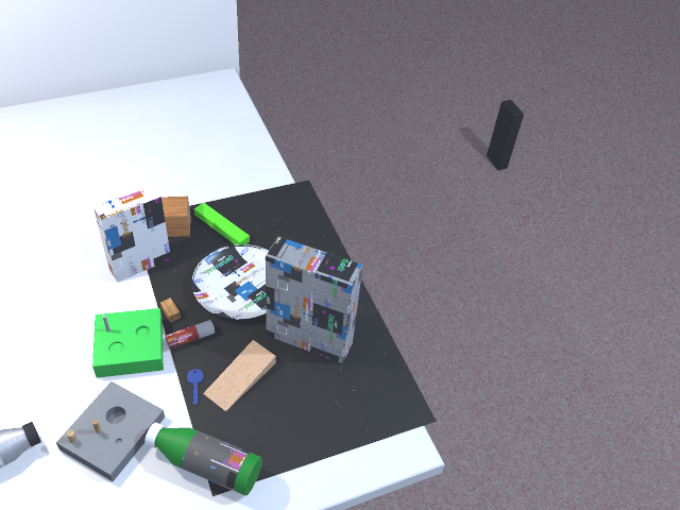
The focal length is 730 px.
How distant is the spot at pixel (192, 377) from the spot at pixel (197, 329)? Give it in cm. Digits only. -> 7
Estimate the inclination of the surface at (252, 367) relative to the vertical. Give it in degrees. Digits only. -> 80
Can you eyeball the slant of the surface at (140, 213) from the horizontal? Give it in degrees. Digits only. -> 90
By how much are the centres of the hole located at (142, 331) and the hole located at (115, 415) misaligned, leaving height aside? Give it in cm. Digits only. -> 13
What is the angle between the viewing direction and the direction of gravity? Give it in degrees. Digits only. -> 42
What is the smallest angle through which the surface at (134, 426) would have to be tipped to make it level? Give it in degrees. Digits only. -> 0
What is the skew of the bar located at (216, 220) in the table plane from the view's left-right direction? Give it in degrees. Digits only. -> 41
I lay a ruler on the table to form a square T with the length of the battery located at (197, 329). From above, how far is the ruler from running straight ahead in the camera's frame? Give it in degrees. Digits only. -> 27
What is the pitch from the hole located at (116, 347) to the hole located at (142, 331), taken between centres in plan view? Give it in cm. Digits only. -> 4
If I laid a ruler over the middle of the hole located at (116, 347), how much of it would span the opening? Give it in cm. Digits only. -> 2
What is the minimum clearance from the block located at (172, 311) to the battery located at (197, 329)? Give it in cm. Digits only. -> 3
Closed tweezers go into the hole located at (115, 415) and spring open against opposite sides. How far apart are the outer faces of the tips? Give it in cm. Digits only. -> 3
